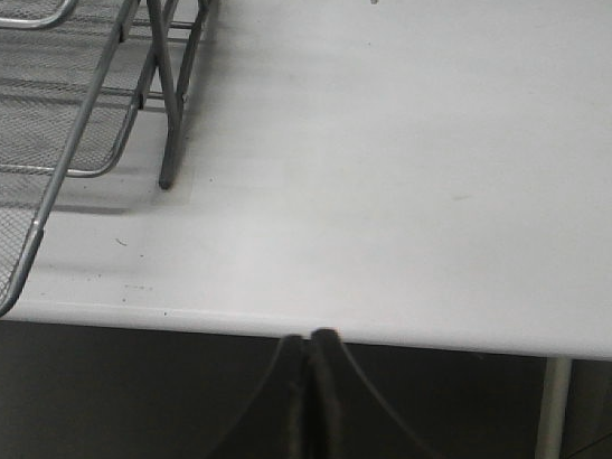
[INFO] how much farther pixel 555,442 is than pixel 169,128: 0.406m
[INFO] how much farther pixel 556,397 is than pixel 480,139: 0.352m
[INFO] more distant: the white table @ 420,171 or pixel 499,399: Pixel 499,399
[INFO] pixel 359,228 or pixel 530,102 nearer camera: Pixel 359,228
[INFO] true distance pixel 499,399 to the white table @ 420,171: 0.689m
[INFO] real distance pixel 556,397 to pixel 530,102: 0.524m
